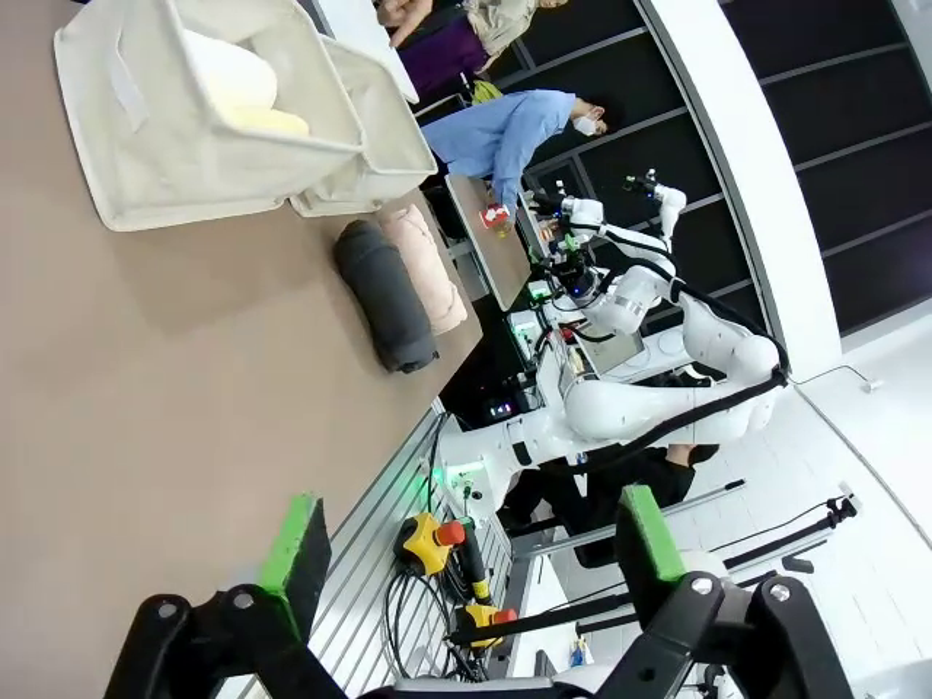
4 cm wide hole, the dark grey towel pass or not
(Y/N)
N.
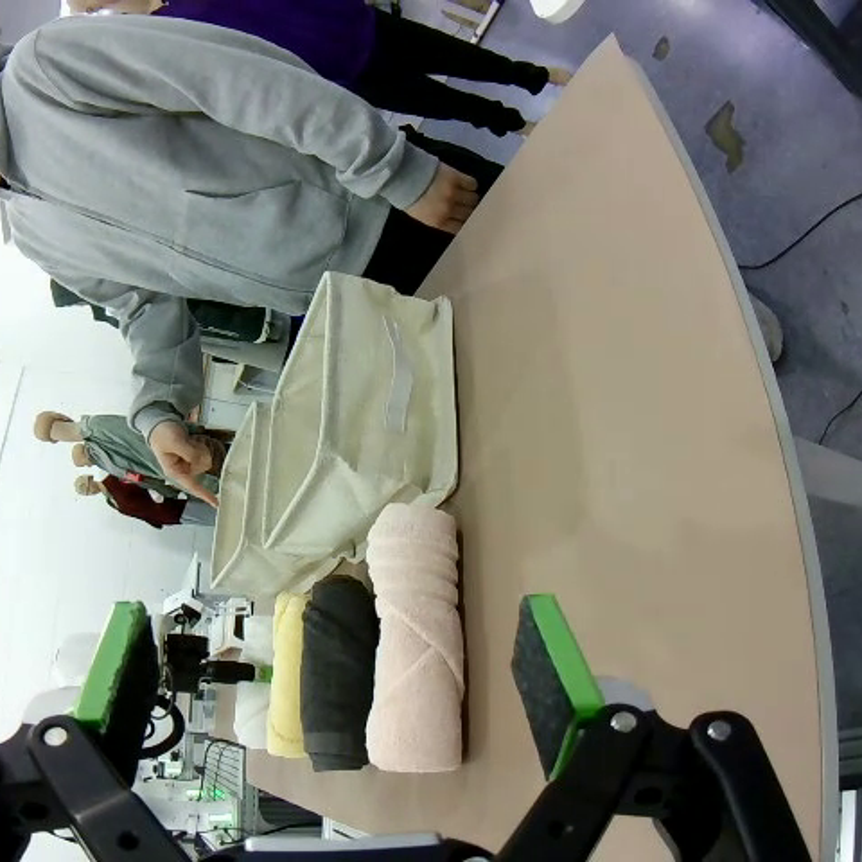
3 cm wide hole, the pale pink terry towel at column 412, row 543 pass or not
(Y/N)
N.
